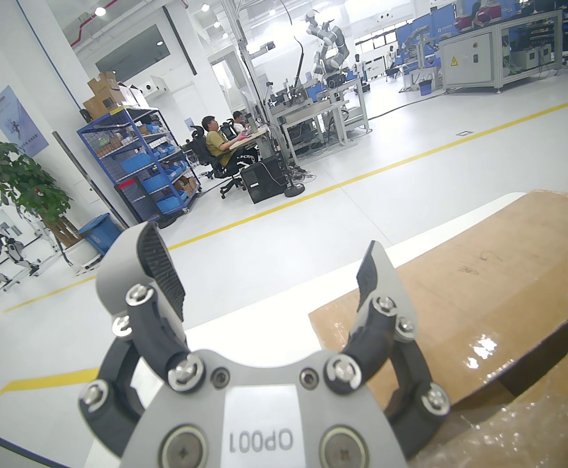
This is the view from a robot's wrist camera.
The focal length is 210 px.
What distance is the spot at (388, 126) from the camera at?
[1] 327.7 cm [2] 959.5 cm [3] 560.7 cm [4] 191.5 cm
[1]
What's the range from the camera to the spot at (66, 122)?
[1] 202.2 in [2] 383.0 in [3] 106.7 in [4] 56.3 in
[3]
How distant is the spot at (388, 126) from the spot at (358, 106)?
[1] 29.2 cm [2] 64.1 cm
[2]
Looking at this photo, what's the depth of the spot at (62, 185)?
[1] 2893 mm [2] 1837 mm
[1]
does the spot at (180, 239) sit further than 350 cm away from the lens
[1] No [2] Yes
[1]
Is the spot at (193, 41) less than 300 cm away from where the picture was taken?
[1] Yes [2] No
[2]
